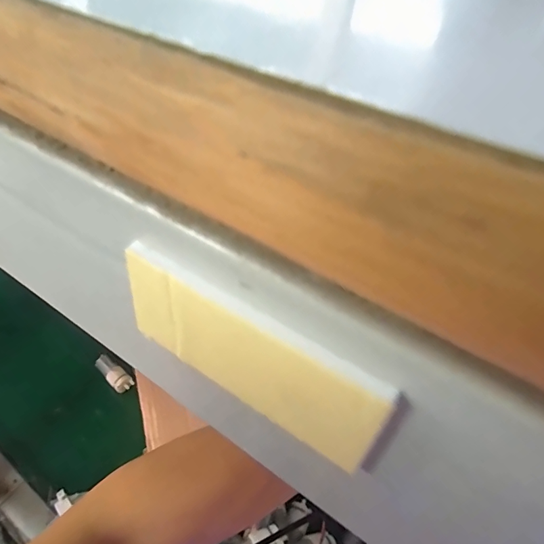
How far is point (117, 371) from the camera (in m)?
0.62
